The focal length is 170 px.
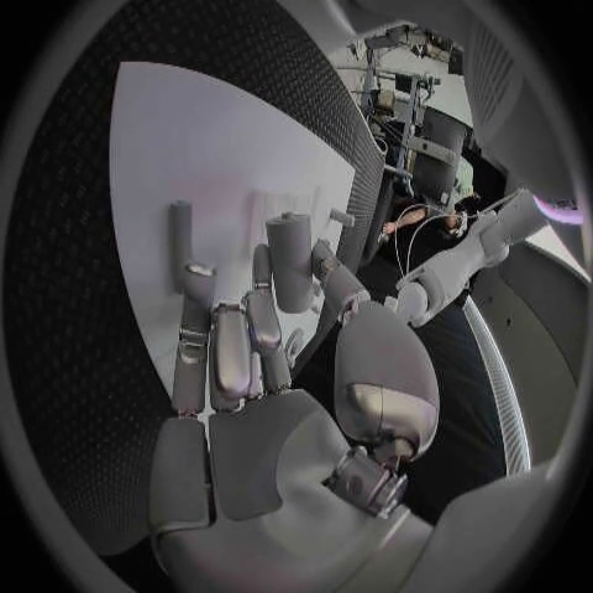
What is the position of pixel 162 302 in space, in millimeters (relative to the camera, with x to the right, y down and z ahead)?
(-97, 4, 102)

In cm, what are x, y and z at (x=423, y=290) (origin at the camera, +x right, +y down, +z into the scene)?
(29.4, -0.7, 30.3)

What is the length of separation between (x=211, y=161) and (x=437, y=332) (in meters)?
2.205

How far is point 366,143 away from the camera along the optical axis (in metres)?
0.320

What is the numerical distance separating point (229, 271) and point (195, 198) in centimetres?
6.3

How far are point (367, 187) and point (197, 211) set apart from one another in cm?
50.0

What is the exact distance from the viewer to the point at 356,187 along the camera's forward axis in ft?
1.176

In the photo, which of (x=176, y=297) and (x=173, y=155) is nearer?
(x=173, y=155)

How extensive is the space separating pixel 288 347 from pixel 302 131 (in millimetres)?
289

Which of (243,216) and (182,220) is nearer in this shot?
(182,220)

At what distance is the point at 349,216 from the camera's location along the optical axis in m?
0.247

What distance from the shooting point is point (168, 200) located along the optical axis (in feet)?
0.272

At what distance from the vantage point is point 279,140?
135 mm

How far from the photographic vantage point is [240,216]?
0.447ft

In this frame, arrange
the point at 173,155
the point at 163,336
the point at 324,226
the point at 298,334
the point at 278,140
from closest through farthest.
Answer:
the point at 173,155
the point at 163,336
the point at 278,140
the point at 324,226
the point at 298,334

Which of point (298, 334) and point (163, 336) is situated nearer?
point (163, 336)

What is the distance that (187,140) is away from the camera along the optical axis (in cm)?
7.6

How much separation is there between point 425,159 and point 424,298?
113.6 cm

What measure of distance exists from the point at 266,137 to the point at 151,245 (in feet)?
0.386

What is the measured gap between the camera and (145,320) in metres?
0.093

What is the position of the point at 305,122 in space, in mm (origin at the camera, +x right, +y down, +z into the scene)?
(16, -159, 151)

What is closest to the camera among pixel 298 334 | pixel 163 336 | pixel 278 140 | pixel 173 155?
pixel 173 155

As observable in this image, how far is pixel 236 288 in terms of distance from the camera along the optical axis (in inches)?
6.50
